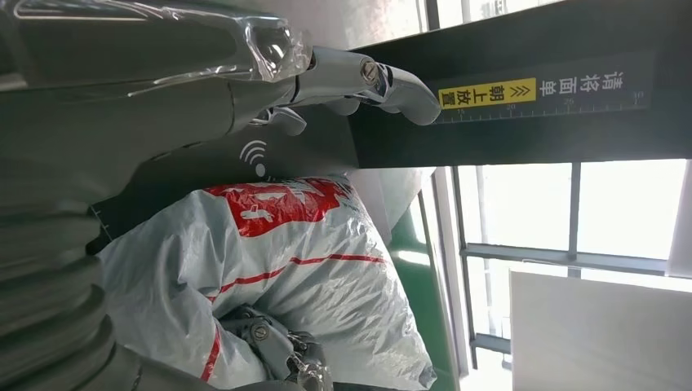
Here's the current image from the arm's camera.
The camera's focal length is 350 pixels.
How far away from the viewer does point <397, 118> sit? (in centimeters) The estimated depth of point <397, 118> from the camera is 35.9 centimeters.
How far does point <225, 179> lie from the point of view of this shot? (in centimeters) The camera sees point <225, 179> at a depth of 25.4 centimeters.
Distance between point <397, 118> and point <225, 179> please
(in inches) The distance separating point <397, 118> and point <225, 179> is roughly 7.3 inches.
